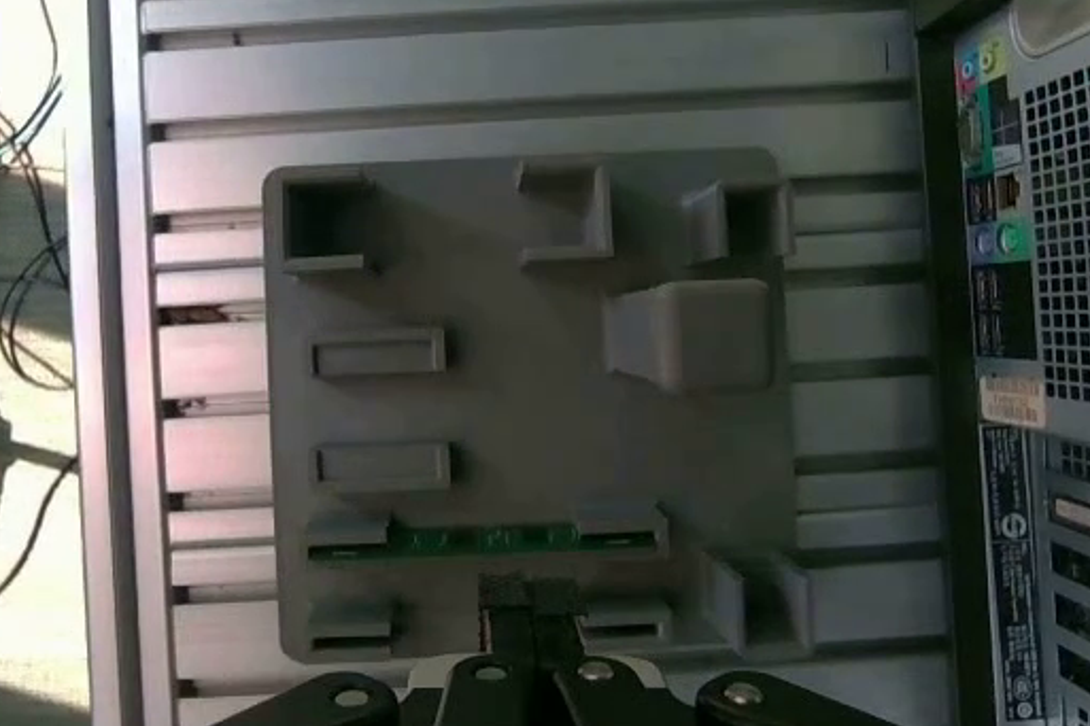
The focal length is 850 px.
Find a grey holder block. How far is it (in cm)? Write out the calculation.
Location: (683, 334)
Opposite edges: (685, 283), (690, 391)
Size in pixels = sqrt((690 - 685)^2 + (391 - 283)^2) = 108 px
Physical size: about 2.8 cm
Depth = focal length * physical size / size in pixels = 850 * 2.8 / 108 = 22.0 cm
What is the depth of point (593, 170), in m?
0.318
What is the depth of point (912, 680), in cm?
35.2
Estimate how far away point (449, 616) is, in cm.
34.8
